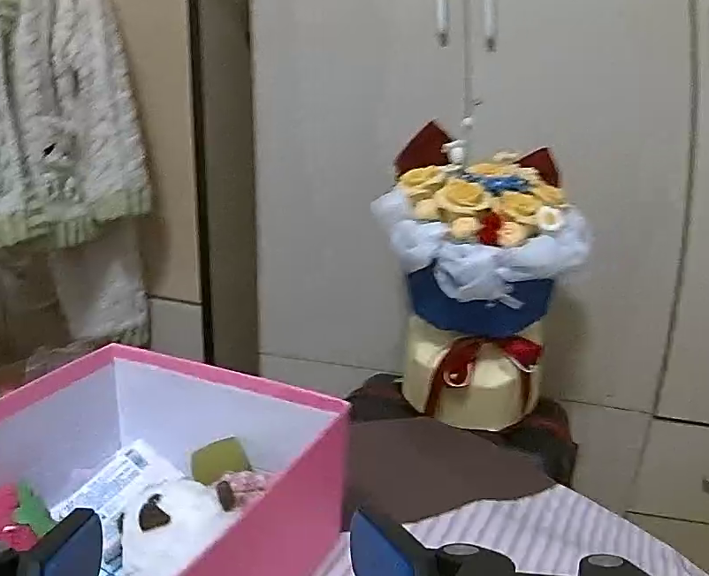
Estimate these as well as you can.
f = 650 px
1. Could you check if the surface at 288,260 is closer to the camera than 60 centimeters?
No
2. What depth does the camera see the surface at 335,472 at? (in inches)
16.4
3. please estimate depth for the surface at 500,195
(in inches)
30.6
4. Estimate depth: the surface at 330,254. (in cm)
109.8
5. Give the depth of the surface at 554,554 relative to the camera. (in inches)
17.6
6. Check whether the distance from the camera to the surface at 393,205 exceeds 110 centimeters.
No
